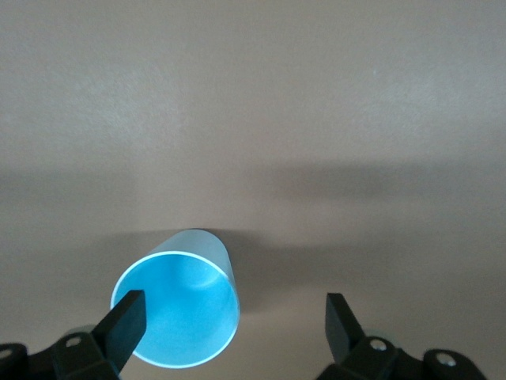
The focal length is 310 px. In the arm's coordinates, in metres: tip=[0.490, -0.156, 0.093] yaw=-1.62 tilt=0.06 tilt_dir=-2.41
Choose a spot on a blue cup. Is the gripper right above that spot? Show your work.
Blue cup: at (185, 276)
Where the gripper would land: (236, 294)
Error right in the image ≈ -0.047 m
Error up in the image ≈ -0.023 m (as if seen from straight overhead; perspective puts the point's pixel above the landing spot)
Image right, in the arm's axes = (cos(yaw), sin(yaw)) = (cos(-1.62), sin(-1.62)) = (-0.049, -0.999)
Image up, in the arm's axes = (-sin(yaw), cos(yaw)) = (0.999, -0.049)
Move = error right · image right + error up · image up = -0.047 · (-0.049, -0.999) + (-0.023) · (0.999, -0.049) = (-0.021, 0.048) m
Target = tip + move = (0.490, -0.156) + (-0.021, 0.048) = (0.469, -0.108) m
Length of the move = √((-0.021)² + 0.048²) = 0.052 m
Lined up (within 0.02 m)? 0.052 ≥ 0.02, so no
